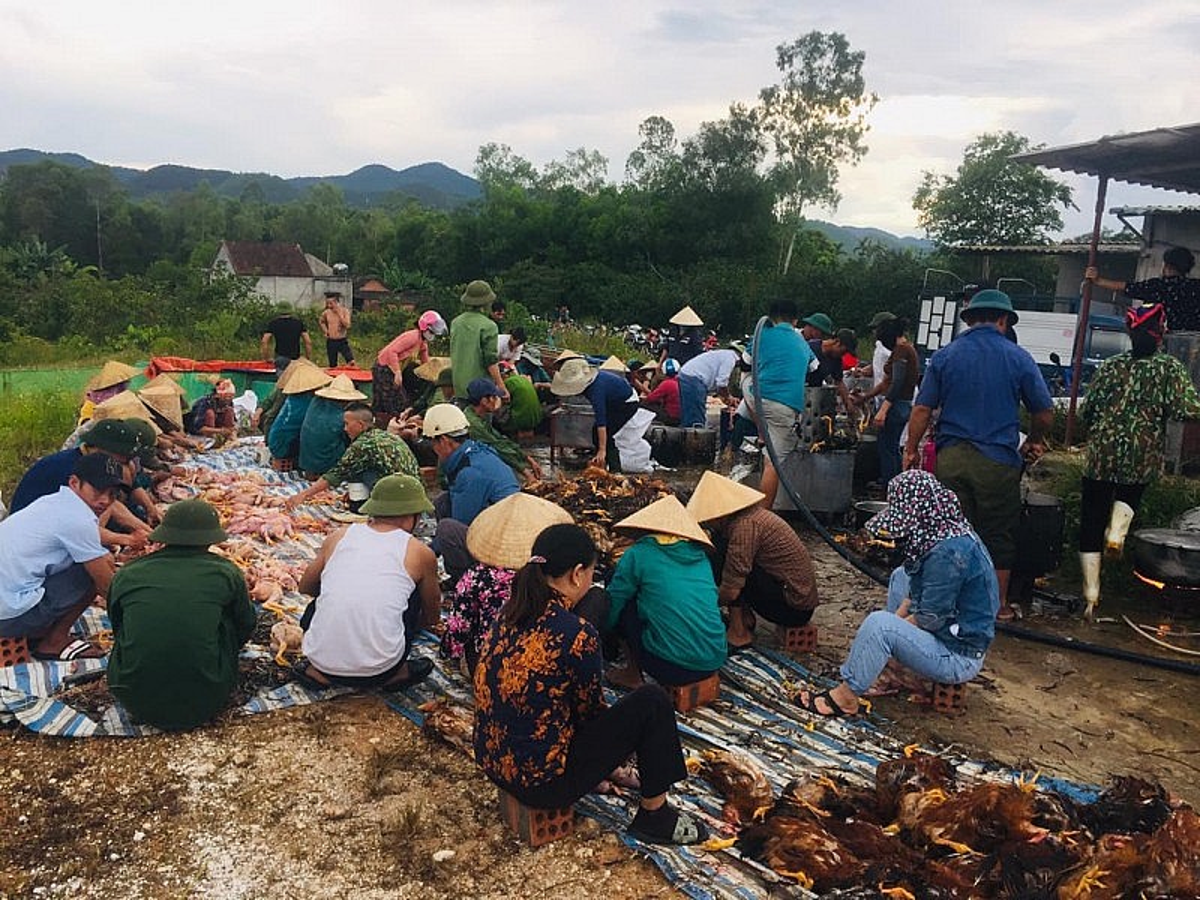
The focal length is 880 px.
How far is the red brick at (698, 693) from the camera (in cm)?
423.0
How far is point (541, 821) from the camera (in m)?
3.168
